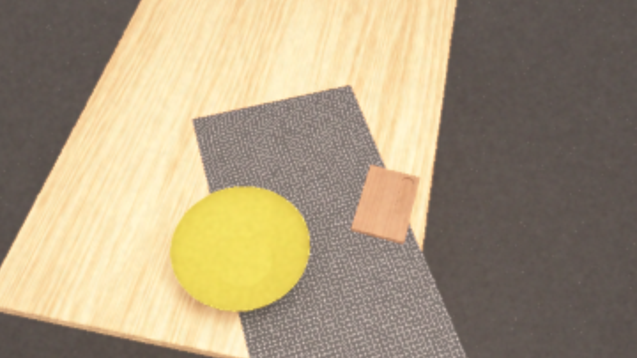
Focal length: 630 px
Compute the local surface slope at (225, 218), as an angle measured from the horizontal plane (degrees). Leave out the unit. 32
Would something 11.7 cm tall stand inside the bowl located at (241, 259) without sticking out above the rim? no
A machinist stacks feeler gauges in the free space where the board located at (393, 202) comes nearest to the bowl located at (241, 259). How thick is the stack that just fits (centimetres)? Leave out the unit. 9.1
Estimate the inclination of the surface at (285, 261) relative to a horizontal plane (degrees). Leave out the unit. 31
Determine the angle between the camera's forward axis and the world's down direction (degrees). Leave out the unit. 34
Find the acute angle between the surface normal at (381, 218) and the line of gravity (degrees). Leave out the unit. 0
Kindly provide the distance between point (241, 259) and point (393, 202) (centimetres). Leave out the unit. 28.5
